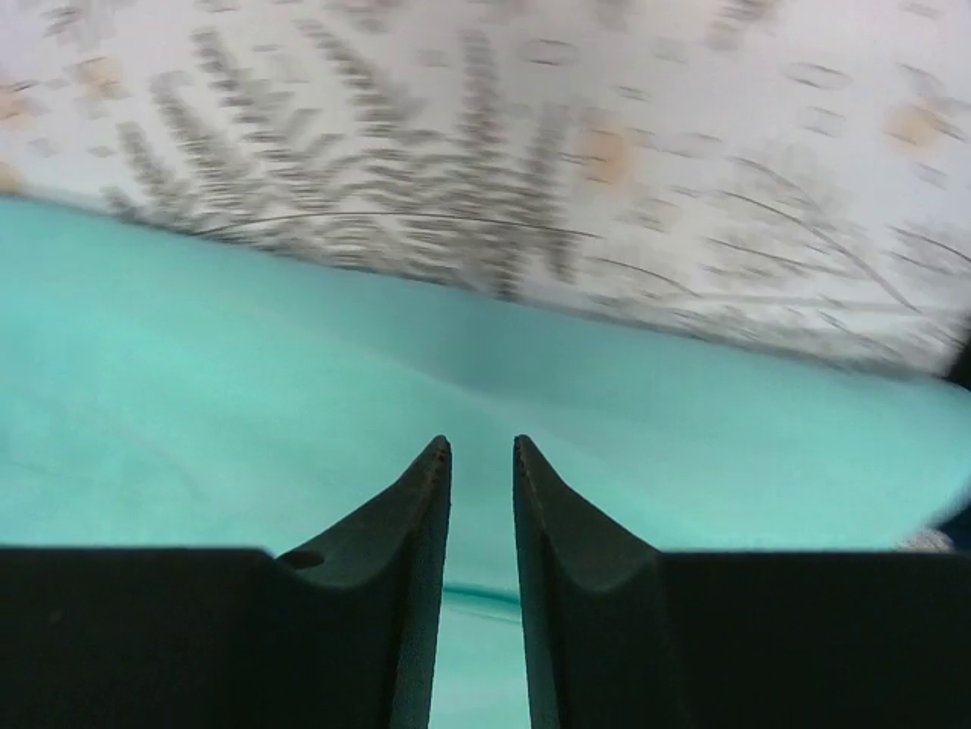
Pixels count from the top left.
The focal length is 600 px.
**How much more forward travel do the fingers need to be level with the teal cloth at pixel <204, 394>? [inches] Answer in JSON.**
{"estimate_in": 1.8}

**How far do the fingertips need to slide left or right to match up with the teal cloth at pixel <204, 394>? [inches] Answer in JSON. Use signs: + is right.**
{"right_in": -3.8}

